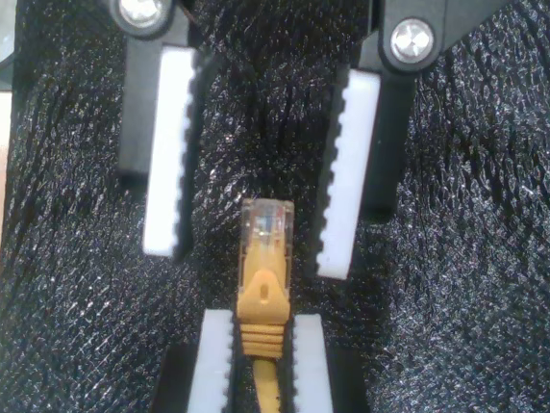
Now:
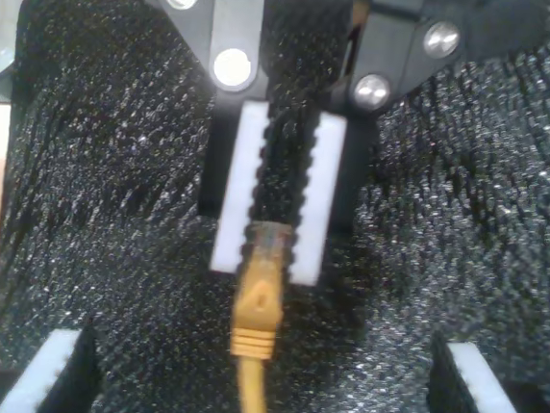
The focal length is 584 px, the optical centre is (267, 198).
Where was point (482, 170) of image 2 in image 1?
[502, 149]
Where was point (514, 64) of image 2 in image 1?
[536, 35]
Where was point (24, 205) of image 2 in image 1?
[28, 194]
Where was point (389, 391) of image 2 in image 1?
[408, 383]
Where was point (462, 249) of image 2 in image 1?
[482, 233]
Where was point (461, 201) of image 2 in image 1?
[480, 182]
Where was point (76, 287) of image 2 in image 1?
[82, 277]
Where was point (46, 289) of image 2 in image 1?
[52, 279]
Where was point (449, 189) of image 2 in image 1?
[467, 169]
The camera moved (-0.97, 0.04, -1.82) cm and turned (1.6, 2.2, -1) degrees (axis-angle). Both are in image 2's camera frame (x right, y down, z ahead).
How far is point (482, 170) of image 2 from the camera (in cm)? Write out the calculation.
Match in image 1: (502, 149)
Lens distortion: small
Corrected for the turn = (502, 149) rotated by (-1.6, -2.2, 1) degrees = (477, 170)
Disparity in x = 477 - 482 = -5 px, too small to triangulate
Depth ≈ 42.3 cm
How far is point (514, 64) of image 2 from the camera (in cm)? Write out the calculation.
Match in image 1: (536, 35)
Lens distortion: small
Corrected for the turn = (536, 35) rotated by (-1.6, -2.2, 1) degrees = (510, 59)
Disparity in y = 59 - 64 = -5 px, too small to triangulate
Depth ≈ 42.7 cm
